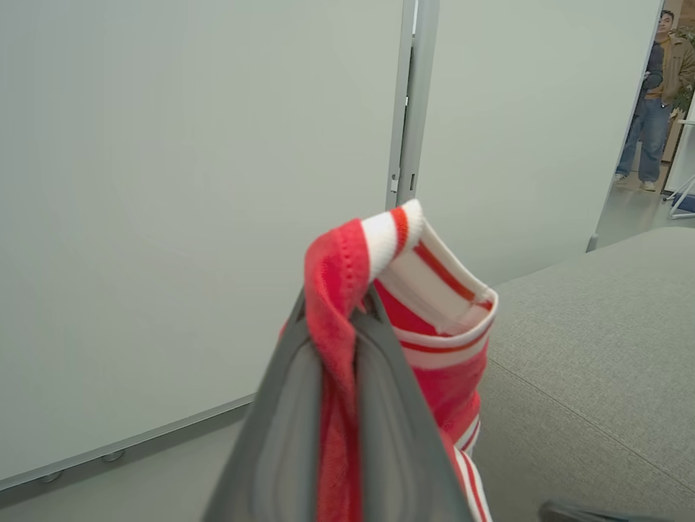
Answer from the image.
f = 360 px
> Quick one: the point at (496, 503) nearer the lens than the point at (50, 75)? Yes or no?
No.
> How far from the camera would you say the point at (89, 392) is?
The depth is 0.532 metres.
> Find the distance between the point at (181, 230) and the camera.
0.521 metres.
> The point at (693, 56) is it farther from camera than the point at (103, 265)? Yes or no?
Yes.
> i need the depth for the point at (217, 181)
Its depth is about 0.525 metres.
